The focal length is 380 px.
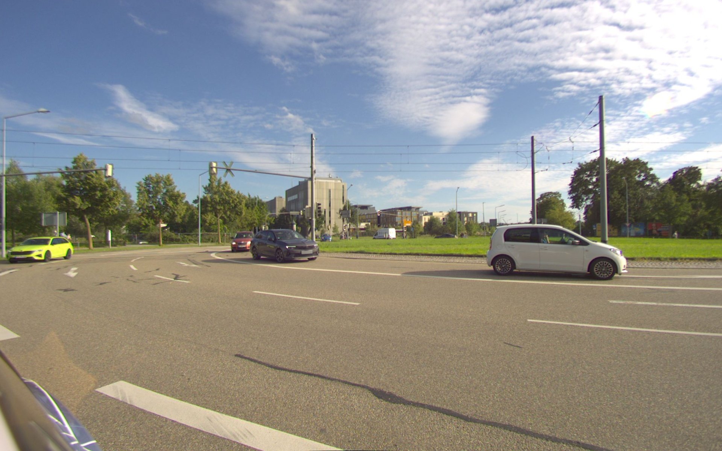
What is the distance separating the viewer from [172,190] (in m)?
48.2

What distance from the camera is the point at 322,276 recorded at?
11652mm

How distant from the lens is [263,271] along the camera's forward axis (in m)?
13.6

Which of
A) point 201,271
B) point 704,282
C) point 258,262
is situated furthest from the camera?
point 258,262

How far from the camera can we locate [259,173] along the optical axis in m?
28.2

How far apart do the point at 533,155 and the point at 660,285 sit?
24.1 m

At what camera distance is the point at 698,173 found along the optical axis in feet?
257

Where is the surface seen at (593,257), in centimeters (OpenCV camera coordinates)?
(618, 84, 973)

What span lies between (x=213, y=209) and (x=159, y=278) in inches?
1916

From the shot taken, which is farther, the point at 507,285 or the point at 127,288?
the point at 127,288

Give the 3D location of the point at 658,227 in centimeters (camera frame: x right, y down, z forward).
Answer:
(5891, 64, 7300)

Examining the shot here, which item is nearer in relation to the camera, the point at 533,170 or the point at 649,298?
the point at 649,298

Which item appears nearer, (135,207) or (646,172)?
(135,207)

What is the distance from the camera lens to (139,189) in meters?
46.0

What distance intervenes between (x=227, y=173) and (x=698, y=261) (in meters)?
26.5

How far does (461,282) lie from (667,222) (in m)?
67.7

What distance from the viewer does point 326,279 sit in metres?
10.7

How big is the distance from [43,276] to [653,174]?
9448 centimetres

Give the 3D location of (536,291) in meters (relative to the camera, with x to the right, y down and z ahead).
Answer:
(3.95, 1.42, 8.20)

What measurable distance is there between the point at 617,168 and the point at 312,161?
234ft

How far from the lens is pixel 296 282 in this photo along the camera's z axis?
399 inches

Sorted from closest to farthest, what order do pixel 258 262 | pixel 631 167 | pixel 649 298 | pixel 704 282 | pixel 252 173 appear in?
pixel 649 298 < pixel 704 282 < pixel 258 262 < pixel 252 173 < pixel 631 167

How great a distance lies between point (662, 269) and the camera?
11.6 meters
